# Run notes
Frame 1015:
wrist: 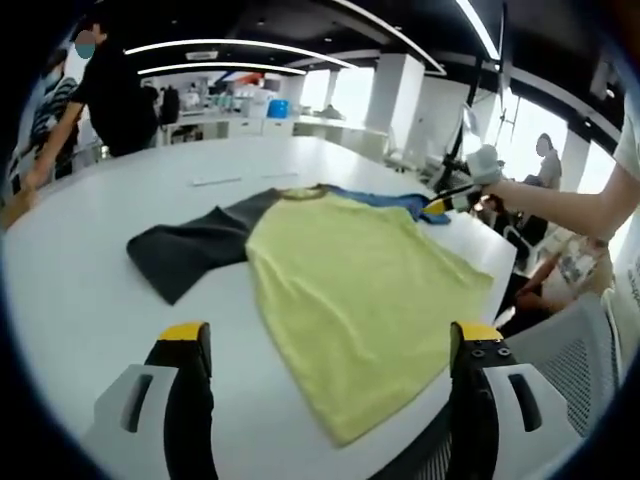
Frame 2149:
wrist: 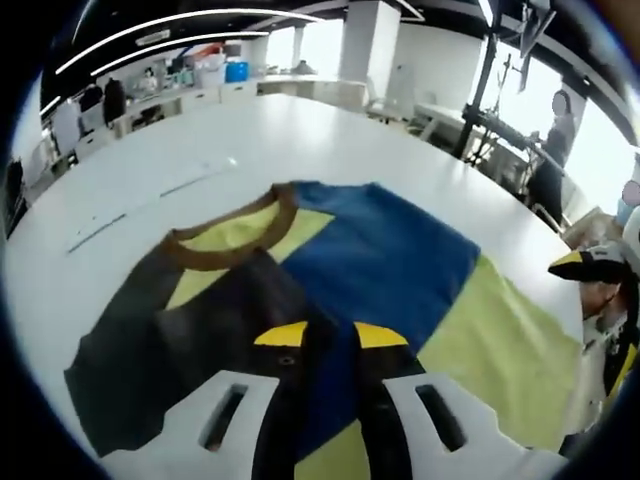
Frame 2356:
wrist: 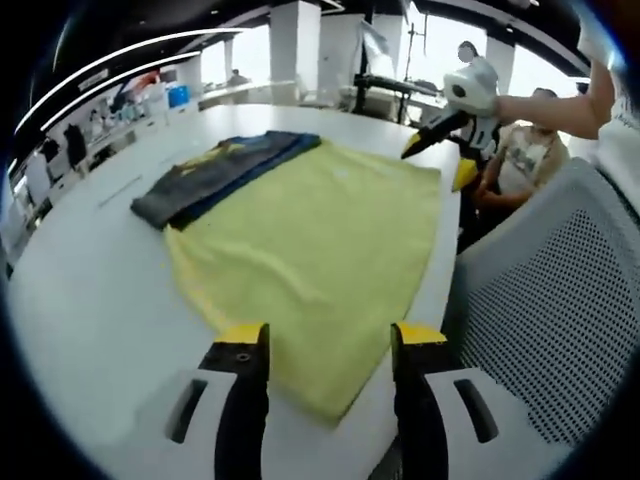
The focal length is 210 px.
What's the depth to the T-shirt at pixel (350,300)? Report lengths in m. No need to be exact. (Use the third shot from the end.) 0.2
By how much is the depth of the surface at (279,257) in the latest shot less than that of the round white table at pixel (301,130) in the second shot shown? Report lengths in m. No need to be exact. 0.2
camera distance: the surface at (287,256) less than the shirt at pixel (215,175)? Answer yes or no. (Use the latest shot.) yes
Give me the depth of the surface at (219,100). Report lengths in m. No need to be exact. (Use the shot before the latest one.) 1.5
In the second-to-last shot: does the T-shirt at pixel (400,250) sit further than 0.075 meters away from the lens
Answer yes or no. yes
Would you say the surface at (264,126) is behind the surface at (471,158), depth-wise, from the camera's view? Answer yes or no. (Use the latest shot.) yes
